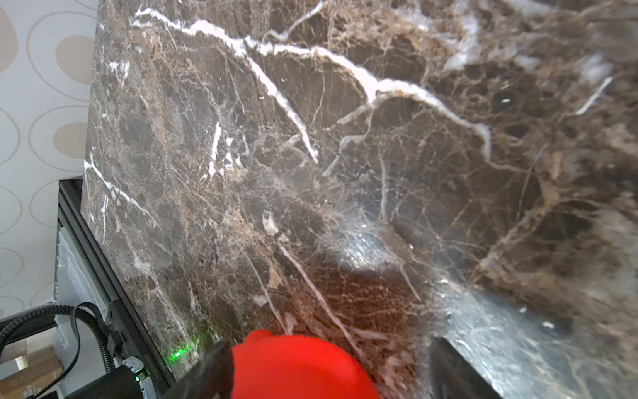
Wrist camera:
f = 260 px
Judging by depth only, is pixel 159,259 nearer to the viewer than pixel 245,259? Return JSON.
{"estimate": false}
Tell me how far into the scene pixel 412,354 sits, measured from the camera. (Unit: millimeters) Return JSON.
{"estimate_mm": 130}
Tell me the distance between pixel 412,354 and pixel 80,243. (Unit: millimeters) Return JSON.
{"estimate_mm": 480}
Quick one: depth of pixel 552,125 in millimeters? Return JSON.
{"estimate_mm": 91}
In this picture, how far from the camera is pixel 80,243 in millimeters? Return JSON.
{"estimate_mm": 398}
